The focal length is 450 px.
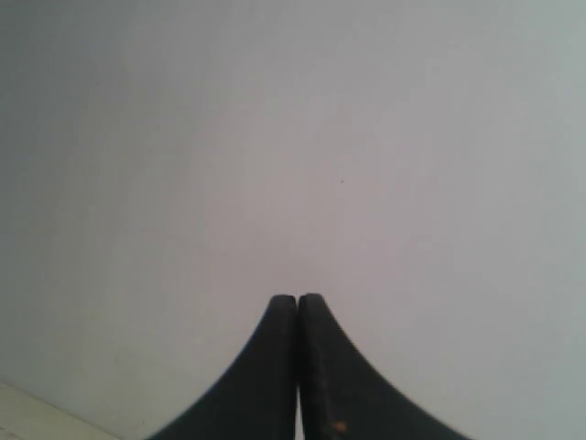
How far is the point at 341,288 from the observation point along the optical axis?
0.665 meters

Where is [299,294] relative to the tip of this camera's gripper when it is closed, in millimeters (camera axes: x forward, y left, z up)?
(563, -11, -106)

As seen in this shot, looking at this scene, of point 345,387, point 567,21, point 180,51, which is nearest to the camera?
point 345,387

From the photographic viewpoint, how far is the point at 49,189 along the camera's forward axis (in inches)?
31.25

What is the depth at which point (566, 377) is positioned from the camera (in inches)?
23.28

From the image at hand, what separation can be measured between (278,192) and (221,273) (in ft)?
0.530

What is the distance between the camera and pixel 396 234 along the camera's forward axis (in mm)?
640

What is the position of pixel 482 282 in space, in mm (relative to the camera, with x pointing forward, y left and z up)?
(613, -258, -109)

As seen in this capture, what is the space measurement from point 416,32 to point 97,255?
61.5cm

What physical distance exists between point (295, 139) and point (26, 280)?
21.86 inches

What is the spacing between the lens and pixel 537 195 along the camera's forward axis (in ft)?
1.933

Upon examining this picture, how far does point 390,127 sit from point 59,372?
706 mm

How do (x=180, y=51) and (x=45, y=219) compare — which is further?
(x=45, y=219)

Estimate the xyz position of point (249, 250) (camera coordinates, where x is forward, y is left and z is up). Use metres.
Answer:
(0.701, 0.065, -0.076)

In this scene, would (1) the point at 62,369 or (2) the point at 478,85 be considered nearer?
(2) the point at 478,85

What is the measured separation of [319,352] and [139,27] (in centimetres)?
75.7

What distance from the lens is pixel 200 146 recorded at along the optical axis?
71.3 cm

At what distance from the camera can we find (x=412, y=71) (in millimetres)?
622

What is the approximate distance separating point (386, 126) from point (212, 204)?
11.49 inches

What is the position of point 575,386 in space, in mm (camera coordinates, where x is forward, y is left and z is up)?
(589, -368, -239)

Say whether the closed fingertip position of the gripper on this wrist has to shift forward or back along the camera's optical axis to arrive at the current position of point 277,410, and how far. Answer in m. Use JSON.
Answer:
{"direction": "back", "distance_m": 0.052}

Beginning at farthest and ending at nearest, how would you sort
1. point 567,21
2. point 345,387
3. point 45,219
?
point 45,219 > point 567,21 > point 345,387

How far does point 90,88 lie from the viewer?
2.498 ft

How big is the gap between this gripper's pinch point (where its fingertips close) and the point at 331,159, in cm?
55.0

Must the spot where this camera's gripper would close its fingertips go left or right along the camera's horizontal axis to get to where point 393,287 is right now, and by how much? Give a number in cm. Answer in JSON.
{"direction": "right", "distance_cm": 14.3}

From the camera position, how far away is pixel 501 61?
1.942 ft

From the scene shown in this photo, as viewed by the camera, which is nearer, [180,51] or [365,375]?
[365,375]
